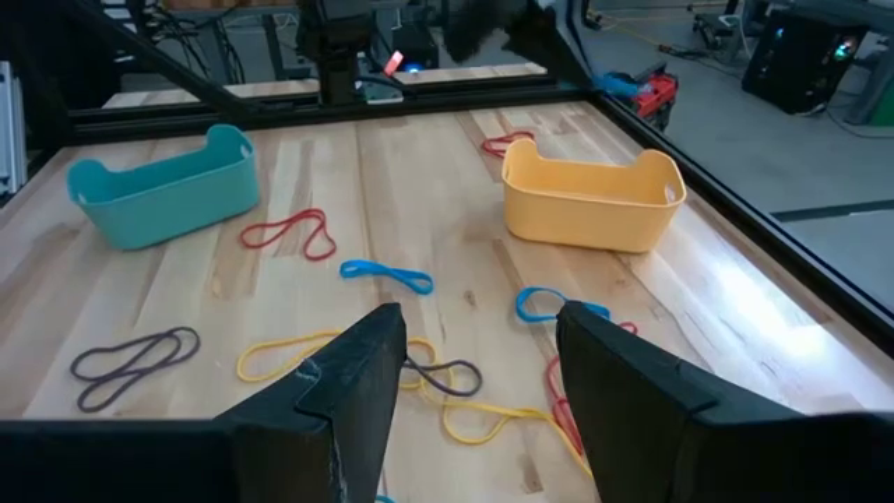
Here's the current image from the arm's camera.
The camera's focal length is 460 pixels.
Is the yellow plastic tub at (x=591, y=204) found on the right side of the jaws from the camera's view? yes
Please report the distance between the fingertips and the teal basket at (x=147, y=203). Round it. around 16 inches
How far ahead of your fingertips is the yellow plastic tub at (x=591, y=204), counting only the way the gripper faces? Round it. around 10 inches
